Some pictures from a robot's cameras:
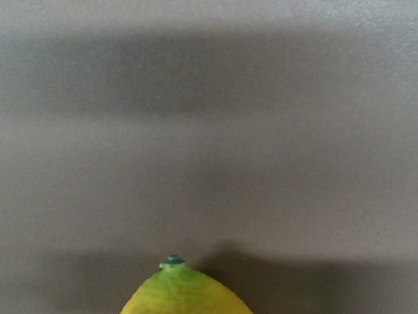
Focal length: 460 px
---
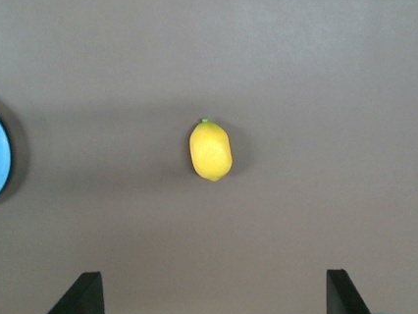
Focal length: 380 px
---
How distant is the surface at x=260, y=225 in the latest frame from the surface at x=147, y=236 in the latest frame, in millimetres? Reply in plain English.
191 mm
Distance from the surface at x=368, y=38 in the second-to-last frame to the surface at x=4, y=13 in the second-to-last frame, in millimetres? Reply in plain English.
About 140 mm, straight-line.
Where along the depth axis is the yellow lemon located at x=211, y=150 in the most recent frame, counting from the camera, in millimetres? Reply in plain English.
Depth: 553 mm.
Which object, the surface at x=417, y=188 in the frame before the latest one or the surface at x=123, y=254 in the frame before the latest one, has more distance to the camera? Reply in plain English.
It would be the surface at x=123, y=254 in the frame before the latest one.
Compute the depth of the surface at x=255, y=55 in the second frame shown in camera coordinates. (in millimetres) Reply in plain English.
Approximately 569 mm.
